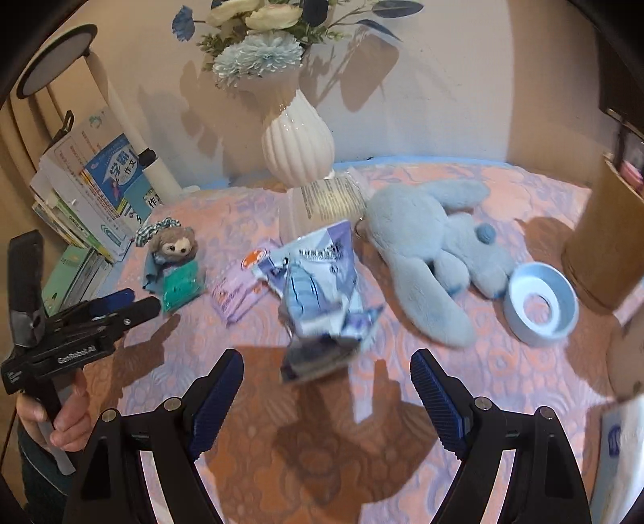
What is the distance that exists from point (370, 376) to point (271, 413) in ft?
0.246

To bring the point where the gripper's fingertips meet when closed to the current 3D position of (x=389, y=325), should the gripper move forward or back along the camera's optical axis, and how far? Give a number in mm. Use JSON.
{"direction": "forward", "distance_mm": 48}

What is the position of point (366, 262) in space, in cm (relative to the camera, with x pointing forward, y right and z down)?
(21.5, 3.7, -2.0)

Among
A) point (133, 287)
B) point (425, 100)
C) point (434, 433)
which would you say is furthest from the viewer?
point (133, 287)

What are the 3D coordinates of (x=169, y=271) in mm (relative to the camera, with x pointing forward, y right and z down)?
(273, -198, -18)

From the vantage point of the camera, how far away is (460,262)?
16.0cm

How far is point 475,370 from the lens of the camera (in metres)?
0.141

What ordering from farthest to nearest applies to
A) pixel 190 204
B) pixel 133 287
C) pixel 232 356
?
1. pixel 190 204
2. pixel 133 287
3. pixel 232 356

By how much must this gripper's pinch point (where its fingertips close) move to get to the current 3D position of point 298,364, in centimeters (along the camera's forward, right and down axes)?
(1.6, -1.7, 1.1)

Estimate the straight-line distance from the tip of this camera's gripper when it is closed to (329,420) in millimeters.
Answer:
56

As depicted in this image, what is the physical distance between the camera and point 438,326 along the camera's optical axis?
15.0cm

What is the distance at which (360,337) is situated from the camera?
13.9 cm

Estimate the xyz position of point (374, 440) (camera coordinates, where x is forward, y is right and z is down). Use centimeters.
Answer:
(13.3, 3.2, 9.8)

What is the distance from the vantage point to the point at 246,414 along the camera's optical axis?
160 millimetres

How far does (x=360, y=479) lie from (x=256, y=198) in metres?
0.332

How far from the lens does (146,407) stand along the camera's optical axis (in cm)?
17.6

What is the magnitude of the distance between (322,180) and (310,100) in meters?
0.185

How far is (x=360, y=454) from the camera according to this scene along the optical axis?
130mm

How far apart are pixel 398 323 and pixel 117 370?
313 millimetres

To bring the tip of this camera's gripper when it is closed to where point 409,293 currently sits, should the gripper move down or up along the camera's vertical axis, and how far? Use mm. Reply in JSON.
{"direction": "up", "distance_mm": 31}

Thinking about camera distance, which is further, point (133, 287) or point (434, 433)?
point (133, 287)

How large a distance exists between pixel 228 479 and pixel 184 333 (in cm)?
14.6

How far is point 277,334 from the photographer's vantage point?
0.641 ft

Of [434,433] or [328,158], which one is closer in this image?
[434,433]

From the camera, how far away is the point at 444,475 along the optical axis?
0.349 ft

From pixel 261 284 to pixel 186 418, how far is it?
0.528ft

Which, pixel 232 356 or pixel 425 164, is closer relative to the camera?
pixel 232 356
